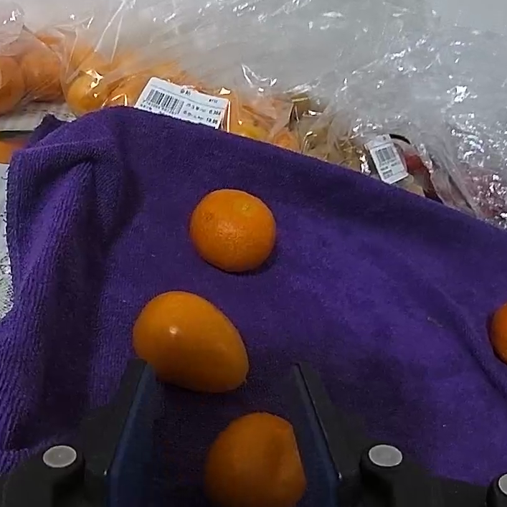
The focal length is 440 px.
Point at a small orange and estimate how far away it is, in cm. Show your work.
Location: (230, 224)
Endpoints: (193, 210), (272, 250)
Size in pixels = √((272 - 193)² + (250 - 210)²) = 89 px
True size ≈ 4.0 cm
Distance from the camera = focal length × true size / size in pixels = 440 × 4.0 / 89 = 19.8 cm
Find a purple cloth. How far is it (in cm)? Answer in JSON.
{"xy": [381, 285], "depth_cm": 24.2}
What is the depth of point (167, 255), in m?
0.204
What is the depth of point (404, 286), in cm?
24.8
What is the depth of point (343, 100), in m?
0.324
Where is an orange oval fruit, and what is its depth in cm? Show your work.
Location: (186, 340)
Endpoints: (148, 302), (234, 389)
Size in pixels = √((234 - 148)² + (389 - 302)²) = 122 px
True size ≈ 4.3 cm
Distance from the camera = focal length × true size / size in pixels = 440 × 4.3 / 122 = 15.5 cm
